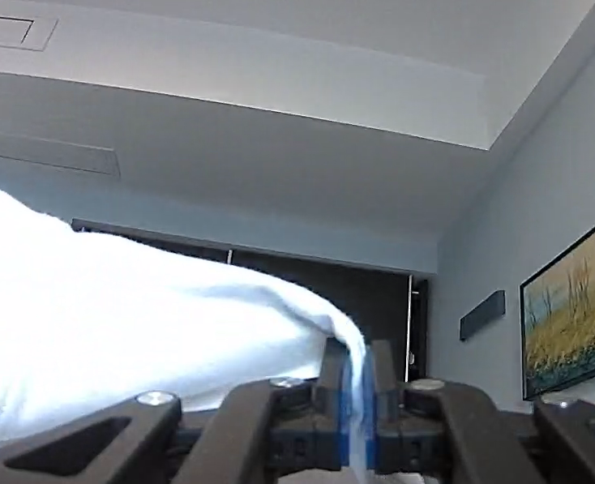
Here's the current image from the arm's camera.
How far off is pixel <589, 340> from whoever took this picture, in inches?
62.6in.
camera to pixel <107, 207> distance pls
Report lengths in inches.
It's 118.8in away.
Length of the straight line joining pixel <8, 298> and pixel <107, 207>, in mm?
approx 2997mm
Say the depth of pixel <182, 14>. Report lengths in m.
2.306m.
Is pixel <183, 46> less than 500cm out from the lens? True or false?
True
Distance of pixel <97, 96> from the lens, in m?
2.310m or so.
